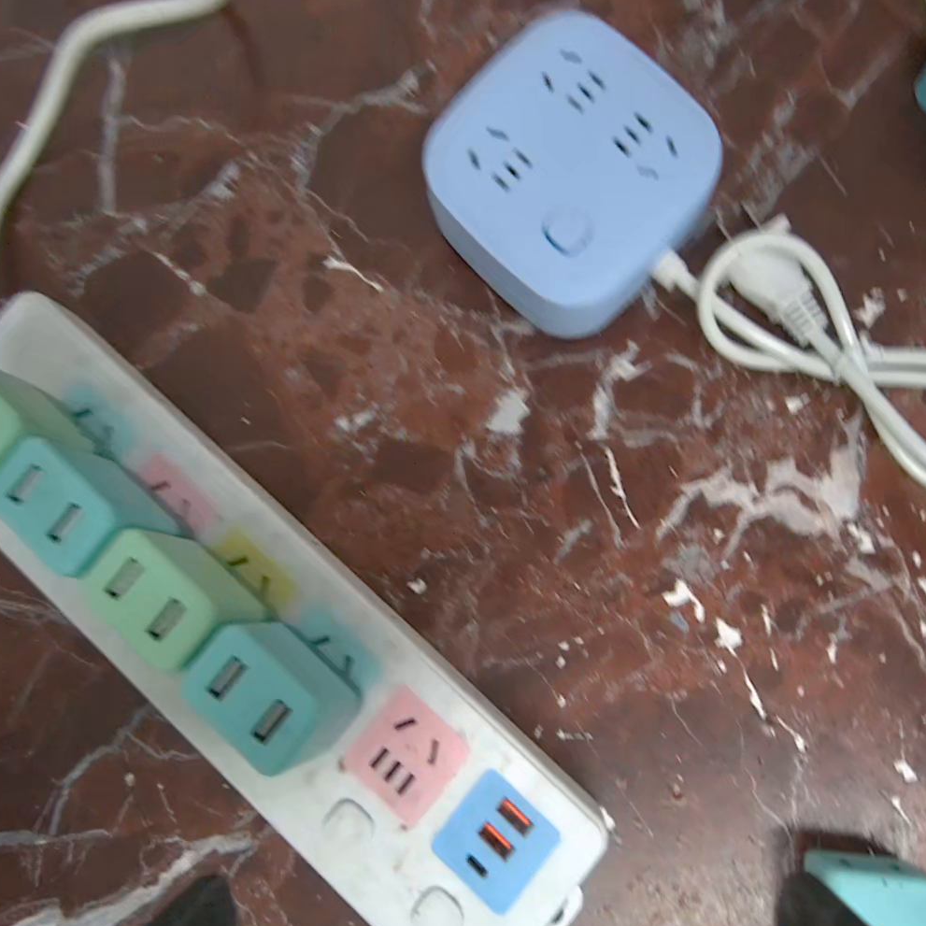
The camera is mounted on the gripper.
### A box must be placed so both the blue square socket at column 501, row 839 and the teal cube plug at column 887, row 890 are to its left in the image. Which one should it sit just beside, the teal cube plug or the blue square socket?
the teal cube plug

### To carry something from the teal cube plug over to the blue square socket, which direction in the camera image does the arm travel, left or right?
left

